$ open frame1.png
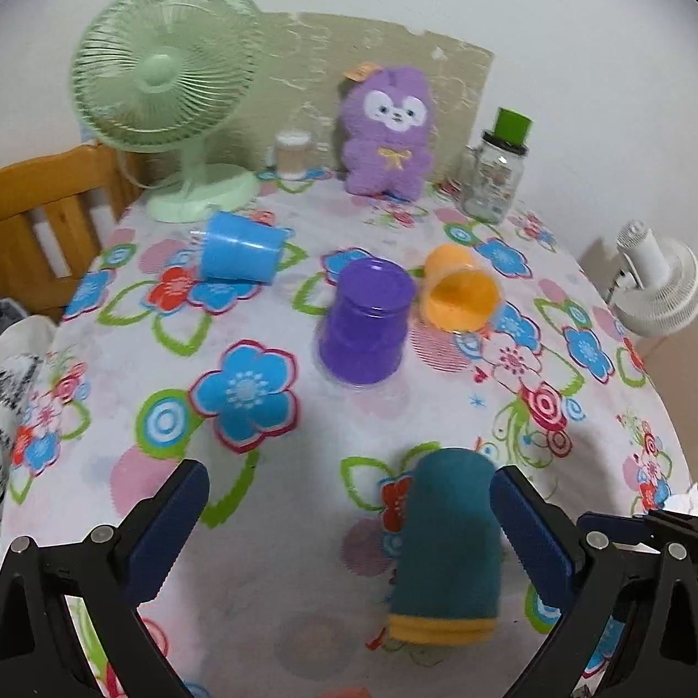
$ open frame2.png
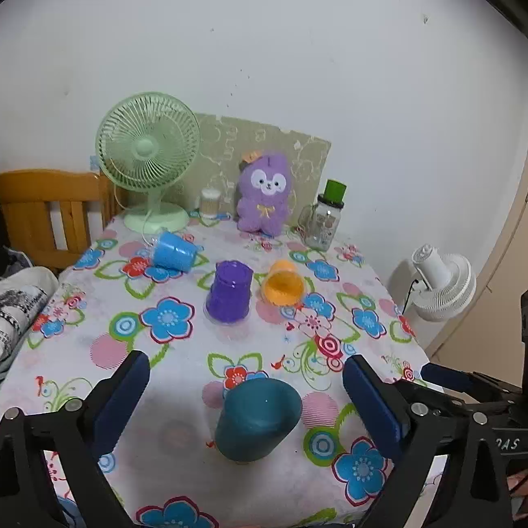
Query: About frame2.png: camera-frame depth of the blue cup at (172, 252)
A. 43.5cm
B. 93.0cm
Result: A
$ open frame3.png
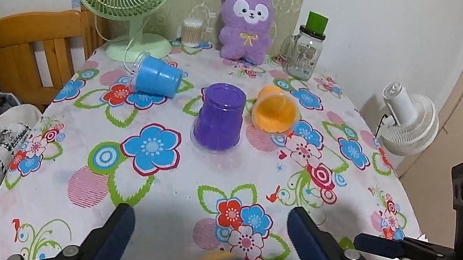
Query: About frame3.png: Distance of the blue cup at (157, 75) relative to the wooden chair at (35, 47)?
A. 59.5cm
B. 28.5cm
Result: A
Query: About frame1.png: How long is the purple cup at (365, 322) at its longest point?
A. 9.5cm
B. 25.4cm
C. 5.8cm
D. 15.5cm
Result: A
